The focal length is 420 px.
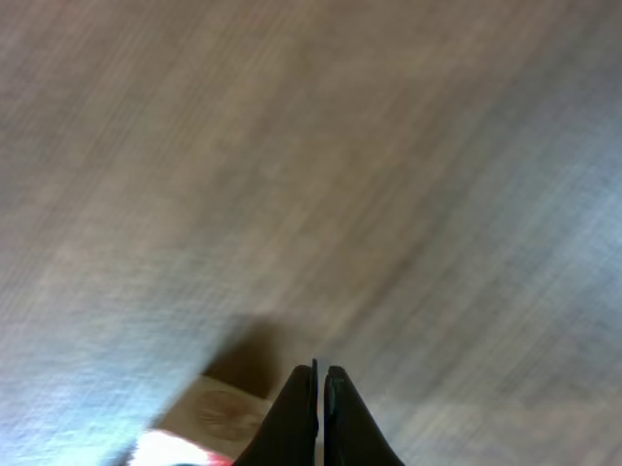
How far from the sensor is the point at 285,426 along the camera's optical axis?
66mm

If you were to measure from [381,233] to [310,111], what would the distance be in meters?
0.038

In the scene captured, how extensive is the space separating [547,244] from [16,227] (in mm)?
150

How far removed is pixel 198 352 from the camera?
0.394ft

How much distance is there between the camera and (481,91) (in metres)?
0.111

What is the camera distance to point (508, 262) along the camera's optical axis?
112mm

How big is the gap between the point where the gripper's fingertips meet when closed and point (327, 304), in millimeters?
26

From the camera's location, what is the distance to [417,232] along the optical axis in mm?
114

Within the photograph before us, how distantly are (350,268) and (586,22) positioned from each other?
9.0cm

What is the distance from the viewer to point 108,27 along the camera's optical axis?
11.8 cm

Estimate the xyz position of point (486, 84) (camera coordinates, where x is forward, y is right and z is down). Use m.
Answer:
(0.110, 0.047, -0.040)

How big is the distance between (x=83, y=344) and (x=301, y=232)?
0.072m

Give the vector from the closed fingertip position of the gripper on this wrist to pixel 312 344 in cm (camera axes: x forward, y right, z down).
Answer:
(2.3, -0.1, -0.3)

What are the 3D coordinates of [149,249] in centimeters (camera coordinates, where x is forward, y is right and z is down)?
(12.0, -4.5, 0.5)

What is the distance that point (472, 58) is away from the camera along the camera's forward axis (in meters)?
0.110

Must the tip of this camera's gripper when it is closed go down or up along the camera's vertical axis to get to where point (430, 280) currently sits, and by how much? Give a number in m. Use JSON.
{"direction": "up", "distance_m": 0.022}

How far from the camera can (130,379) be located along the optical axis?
12.2cm

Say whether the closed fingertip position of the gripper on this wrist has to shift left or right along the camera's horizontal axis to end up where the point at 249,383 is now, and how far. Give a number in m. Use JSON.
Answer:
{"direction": "left", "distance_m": 0.019}

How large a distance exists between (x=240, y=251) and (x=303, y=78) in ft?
0.166

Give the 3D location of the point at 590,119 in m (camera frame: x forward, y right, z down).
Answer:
(0.109, 0.074, -0.030)

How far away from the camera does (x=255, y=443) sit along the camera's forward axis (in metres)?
0.061

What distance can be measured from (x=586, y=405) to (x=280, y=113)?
0.381ft
